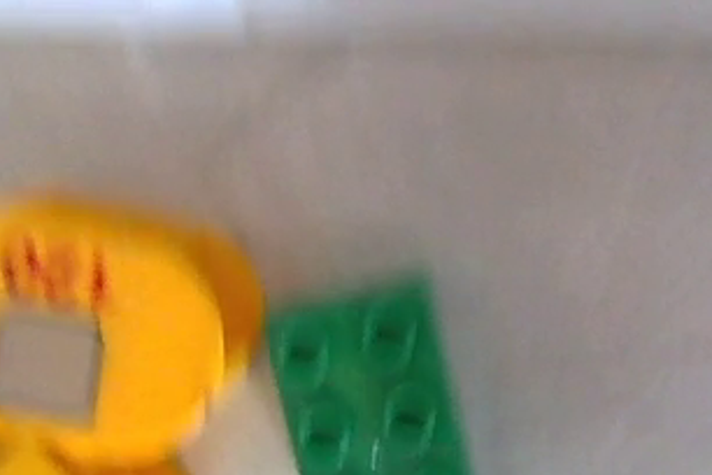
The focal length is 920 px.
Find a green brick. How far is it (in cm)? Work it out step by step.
Pixel: (357, 359)
Edge pixels: (293, 439), (455, 400)
Size in pixels = √((455 - 293)² + (439 - 400)²) = 167 px
True size ≈ 3.0 cm
Distance = focal length × true size / size in pixels = 920 × 3.0 / 167 = 16.5 cm
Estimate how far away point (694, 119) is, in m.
0.183
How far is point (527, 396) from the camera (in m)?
0.190
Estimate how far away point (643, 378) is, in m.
0.189
